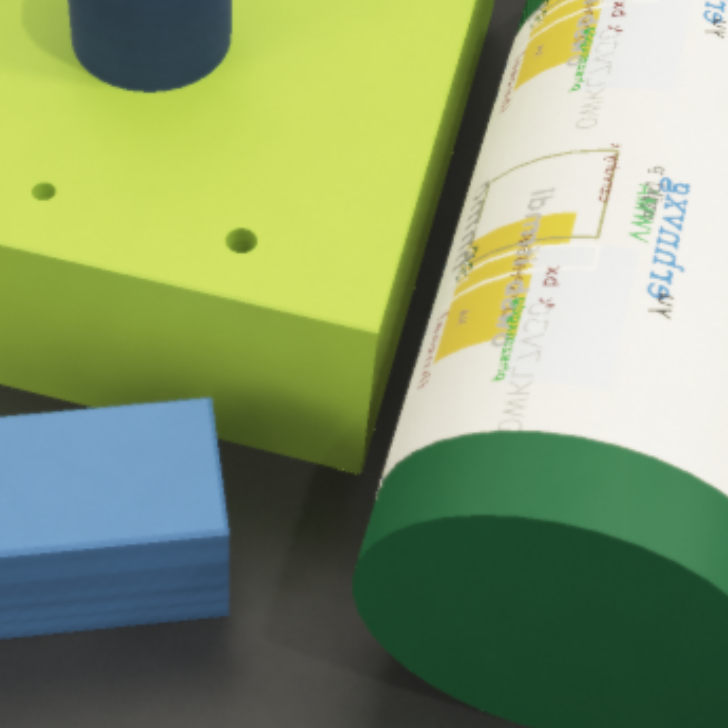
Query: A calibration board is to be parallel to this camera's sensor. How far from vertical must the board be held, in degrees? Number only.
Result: 54
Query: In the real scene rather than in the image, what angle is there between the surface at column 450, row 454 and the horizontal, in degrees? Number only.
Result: 43
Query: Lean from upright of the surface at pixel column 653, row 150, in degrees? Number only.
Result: 86
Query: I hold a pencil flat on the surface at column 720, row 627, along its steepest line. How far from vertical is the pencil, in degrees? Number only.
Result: 0
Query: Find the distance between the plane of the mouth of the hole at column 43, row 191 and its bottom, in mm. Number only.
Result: 4
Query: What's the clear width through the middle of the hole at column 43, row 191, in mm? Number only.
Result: 4
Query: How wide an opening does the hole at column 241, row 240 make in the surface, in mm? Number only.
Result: 6
